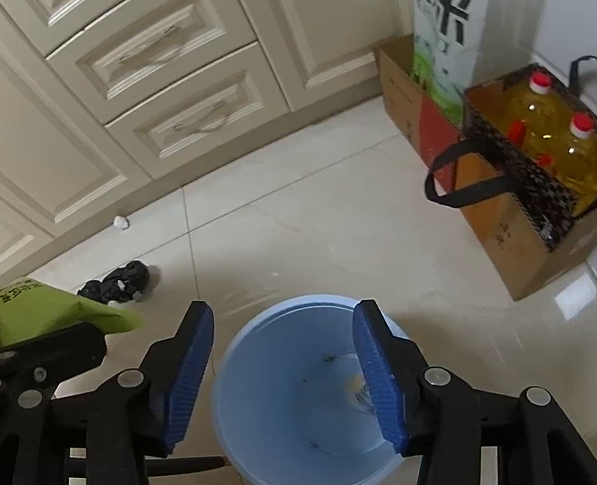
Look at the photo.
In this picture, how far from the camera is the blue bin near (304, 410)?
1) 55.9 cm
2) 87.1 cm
1)
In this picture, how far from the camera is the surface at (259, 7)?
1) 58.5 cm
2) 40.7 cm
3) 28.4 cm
1)
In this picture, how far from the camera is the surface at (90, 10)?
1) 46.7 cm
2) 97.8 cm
1)
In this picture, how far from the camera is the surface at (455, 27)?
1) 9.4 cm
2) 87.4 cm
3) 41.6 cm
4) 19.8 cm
3)
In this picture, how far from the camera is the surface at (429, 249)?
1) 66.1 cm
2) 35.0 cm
1)
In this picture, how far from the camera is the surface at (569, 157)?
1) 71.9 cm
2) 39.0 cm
2)
